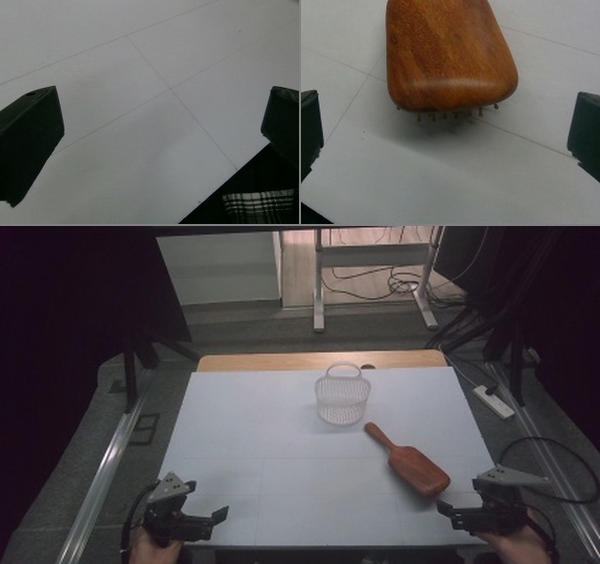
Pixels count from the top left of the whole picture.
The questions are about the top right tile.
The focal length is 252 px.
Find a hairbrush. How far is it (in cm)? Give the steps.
Location: (448, 45)
Edges: (387, 35), (501, 32)
Apparent size = sqrt((501 - 387)^2 + (35 - 32)^2) = 114 px
Actual size: about 8.1 cm
Depth = focal length * actual size / apparent size = 252 * 8.1 / 114 = 17.9 cm
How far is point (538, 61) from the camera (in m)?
0.209
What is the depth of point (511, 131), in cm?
18.6
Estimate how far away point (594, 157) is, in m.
0.082
